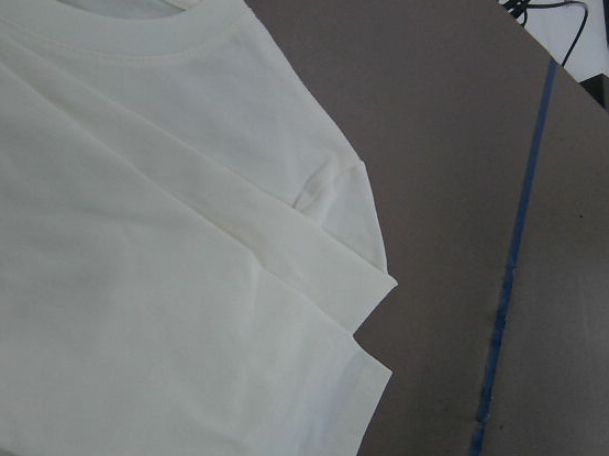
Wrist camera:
**From where this photo was taken, how far away is point (590, 290) (centimeters)? Digits only.**
44.6

**how far away is point (430, 193) from the spot at (343, 324)
Answer in centimeters. Digits only.**
12.0

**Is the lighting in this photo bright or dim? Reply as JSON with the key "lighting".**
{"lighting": "dim"}

**How far would I have to move to get from point (146, 435) to point (590, 290) in a straight line (centimeters)? Digits only.**
39.0

**I want to know how far point (409, 377) is from point (563, 53). Answer in centimeters. Digits only.**
57.1

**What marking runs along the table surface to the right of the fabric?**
A long blue stripe runs along the table surface.

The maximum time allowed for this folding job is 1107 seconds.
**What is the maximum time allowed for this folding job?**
The maximum time allowed is 1107 seconds.

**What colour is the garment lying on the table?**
The garment is white.

